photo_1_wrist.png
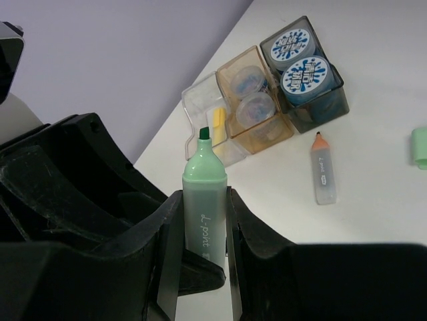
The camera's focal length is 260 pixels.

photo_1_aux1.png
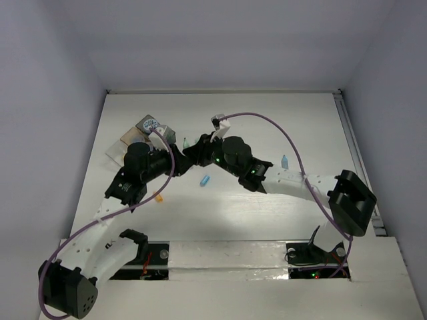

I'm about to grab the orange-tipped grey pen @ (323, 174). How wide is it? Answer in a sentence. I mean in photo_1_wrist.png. In reality, the orange-tipped grey pen @ (323, 174) is 2.5 cm wide.
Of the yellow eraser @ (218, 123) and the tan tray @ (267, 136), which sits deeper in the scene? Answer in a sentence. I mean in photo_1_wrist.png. Comparing the tan tray @ (267, 136) and the yellow eraser @ (218, 123), the more distant object is the yellow eraser.
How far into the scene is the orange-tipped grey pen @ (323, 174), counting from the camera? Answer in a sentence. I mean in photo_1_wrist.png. The photo places the orange-tipped grey pen @ (323, 174) at a depth of 33.4 cm.
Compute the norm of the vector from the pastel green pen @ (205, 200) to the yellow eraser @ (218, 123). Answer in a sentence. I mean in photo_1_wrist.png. The pastel green pen @ (205, 200) and the yellow eraser @ (218, 123) sit about 35.4 cm from each other.
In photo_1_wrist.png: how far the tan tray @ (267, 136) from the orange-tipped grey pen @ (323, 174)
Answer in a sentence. The 3D distance between the tan tray @ (267, 136) and the orange-tipped grey pen @ (323, 174) comes to 9.8 cm.
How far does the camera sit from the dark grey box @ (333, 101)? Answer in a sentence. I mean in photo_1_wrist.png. The camera sees the dark grey box @ (333, 101) at a depth of 33.4 cm.
